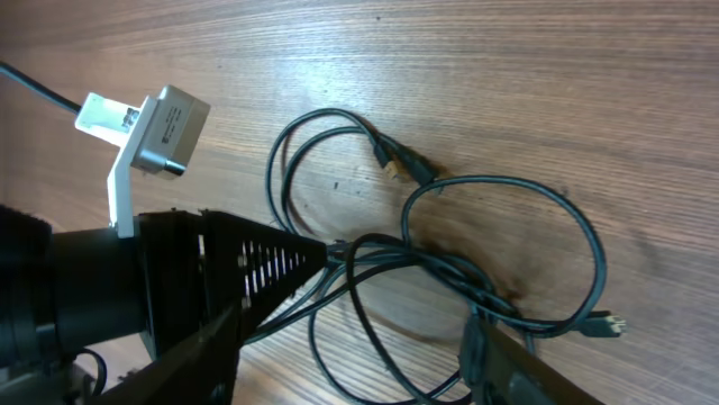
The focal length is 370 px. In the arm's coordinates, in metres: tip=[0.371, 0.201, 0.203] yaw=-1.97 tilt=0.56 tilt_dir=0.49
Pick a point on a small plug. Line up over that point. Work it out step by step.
Small plug: at (602, 325)
Spot straight below the gripper: (476, 225)
Gap right in the image ≈ 0.084 m
Gap up in the image ≈ -0.055 m
Image right, in the arm's axes = (cos(yaw), sin(yaw)) = (cos(-1.97), sin(-1.97)) = (-0.389, -0.921)
Image up, in the arm's axes = (-sin(yaw), cos(yaw)) = (0.921, -0.389)
Move = gap right × image right + gap up × image up = 0.084 × (-0.389, -0.921) + (-0.055) × (0.921, -0.389) = (-0.083, -0.056) m
New position = tip + move = (0.371, 0.201) + (-0.083, -0.056) = (0.288, 0.145) m
Length of the move = √((-0.083)² + (-0.056)²) = 0.100 m
Lined up already (within 0.02 m)? 0.100 ≥ 0.02, so no
